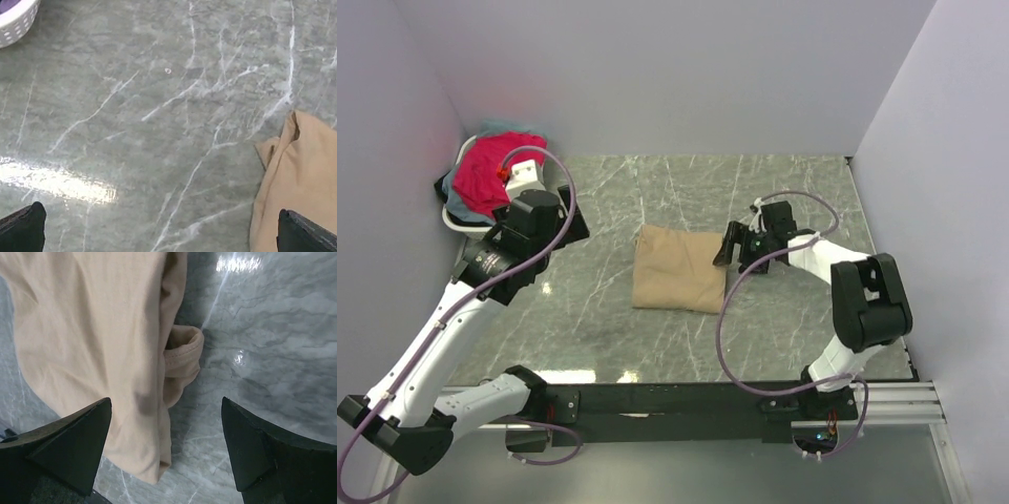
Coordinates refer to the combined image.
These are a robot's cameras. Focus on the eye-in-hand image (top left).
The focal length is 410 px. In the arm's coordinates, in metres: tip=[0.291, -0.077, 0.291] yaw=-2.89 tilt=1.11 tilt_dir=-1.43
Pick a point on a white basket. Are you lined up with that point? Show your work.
White basket: pixel (1, 26)
Where the gripper would land if lowered vertically: (113, 243)
Error right in the image ≈ -0.110 m
Error up in the image ≈ 0.179 m
Image right, in the arm's axes = (cos(yaw), sin(yaw)) = (cos(-2.89), sin(-2.89)) = (-0.969, -0.249)
Image up, in the arm's axes = (-sin(yaw), cos(yaw)) = (0.249, -0.969)
Move = error right · image right + error up · image up = -0.110 · (-0.969, -0.249) + 0.179 · (0.249, -0.969) = (0.151, -0.146) m
Target = tip + move = (0.291, -0.077) + (0.151, -0.146) = (0.442, -0.223) m
Length of the move = √(0.151² + (-0.146)²) = 0.210 m
Lined up (within 0.02 m)? 0.210 ≥ 0.02, so no
